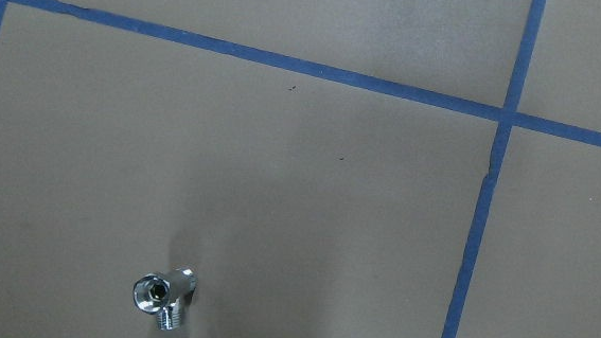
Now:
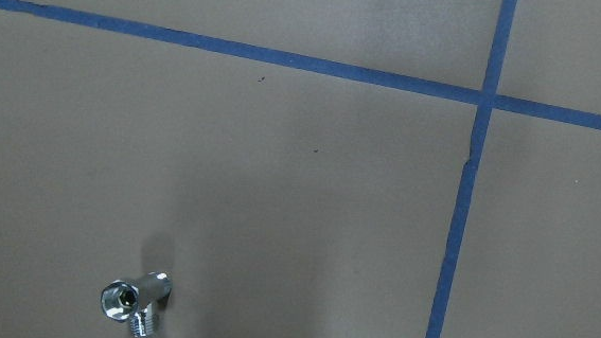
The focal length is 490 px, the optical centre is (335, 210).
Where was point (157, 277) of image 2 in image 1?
[183, 272]
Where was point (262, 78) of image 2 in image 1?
[293, 87]
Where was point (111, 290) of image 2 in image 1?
[143, 283]
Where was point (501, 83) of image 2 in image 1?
[522, 102]
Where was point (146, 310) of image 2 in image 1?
[174, 305]
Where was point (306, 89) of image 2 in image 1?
[335, 99]
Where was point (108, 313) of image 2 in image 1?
[140, 305]
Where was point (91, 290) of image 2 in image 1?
[119, 283]
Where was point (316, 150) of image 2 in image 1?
[341, 158]
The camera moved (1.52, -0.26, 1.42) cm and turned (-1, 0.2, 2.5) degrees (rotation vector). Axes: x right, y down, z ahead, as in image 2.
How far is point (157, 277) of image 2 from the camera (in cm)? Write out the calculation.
In image 1: (183, 272)
Lens distortion: small
Without the rotation = (183, 272) rotated by (1, -0.2, -2.5) degrees = (184, 270)
Disparity in x = 184 - 157 = 27 px
Pixels from centre = 184 - 335 = -151 px
Depth = (focal length · move right - pixels from centre · move ahead) / disparity = (490 · 1.52 - (-151) · 1.42) / 27 = (744.8 - (-214.42)) / 27 = 959.22 / 27 = 35.5 cm
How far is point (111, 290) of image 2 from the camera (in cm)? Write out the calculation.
In image 1: (143, 283)
Lens distortion: small
Without the rotation = (143, 283) rotated by (1, -0.2, -2.5) degrees = (145, 283)
Disparity in x = 145 - 111 = 34 px
Pixels from centre = 145 - 335 = -190 px
Depth = (focal length · move right - pixels from centre · move ahead) / disparity = (490 · 1.52 - (-190) · 1.42) / 34 = (744.8 - (-269.8)) / 34 = 1014.6 / 34 = 29.8 cm
